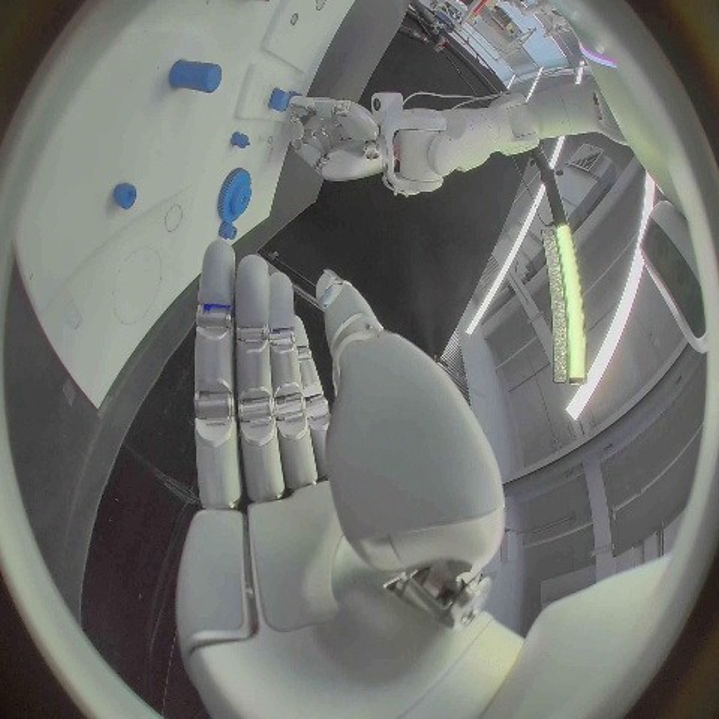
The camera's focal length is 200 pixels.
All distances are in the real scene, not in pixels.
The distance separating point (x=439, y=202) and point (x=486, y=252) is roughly 44.9 cm.
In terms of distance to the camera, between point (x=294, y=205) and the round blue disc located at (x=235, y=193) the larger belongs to point (x=294, y=205).
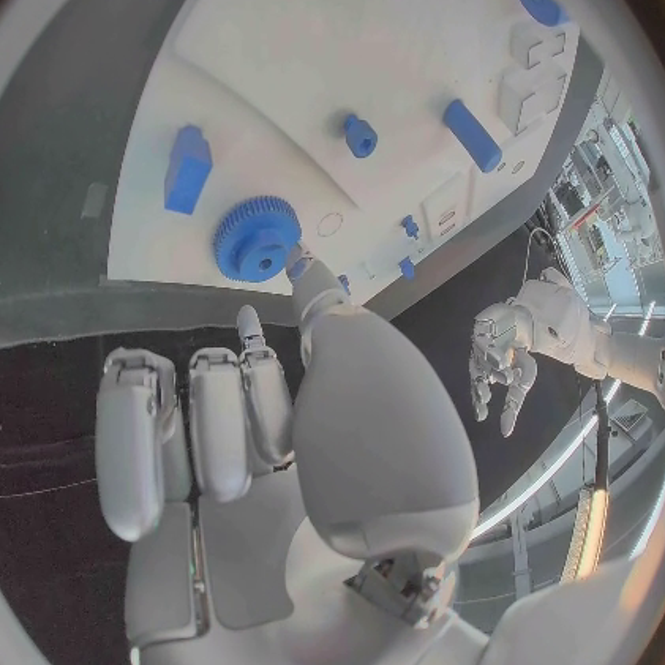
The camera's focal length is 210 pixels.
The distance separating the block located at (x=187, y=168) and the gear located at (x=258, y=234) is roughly 6.6 cm.
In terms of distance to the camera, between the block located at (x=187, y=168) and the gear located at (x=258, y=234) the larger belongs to the gear.
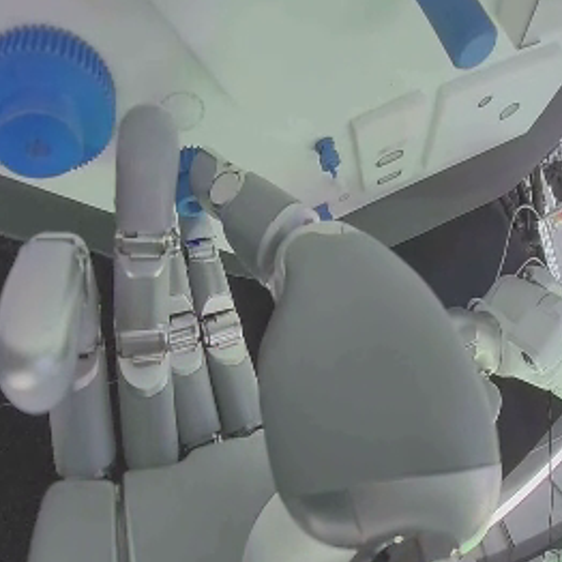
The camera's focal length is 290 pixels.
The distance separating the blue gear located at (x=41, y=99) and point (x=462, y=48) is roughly 13.6 cm.
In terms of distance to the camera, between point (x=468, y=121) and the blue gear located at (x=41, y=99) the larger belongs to point (x=468, y=121).
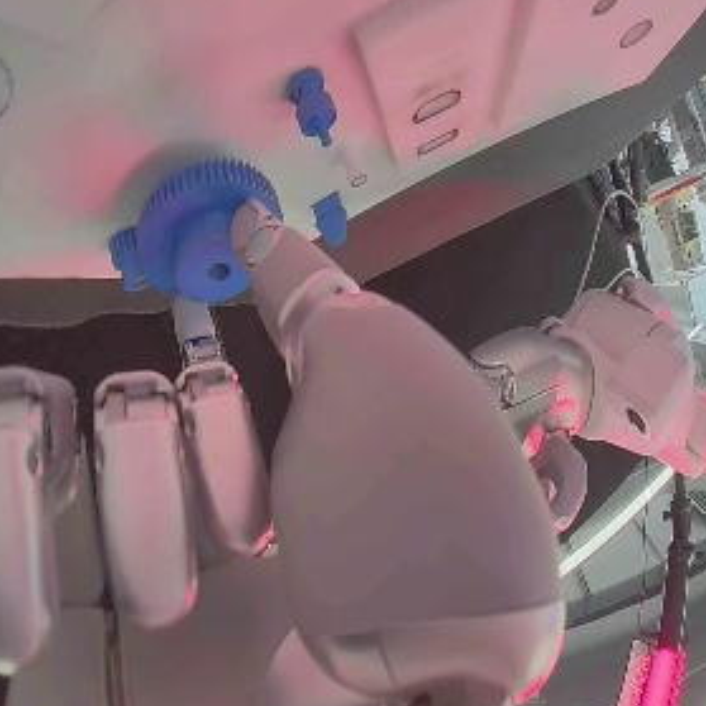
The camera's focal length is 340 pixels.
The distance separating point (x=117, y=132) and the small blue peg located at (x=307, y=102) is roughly 6.4 cm.
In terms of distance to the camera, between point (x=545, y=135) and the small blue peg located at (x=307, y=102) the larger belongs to point (x=545, y=135).
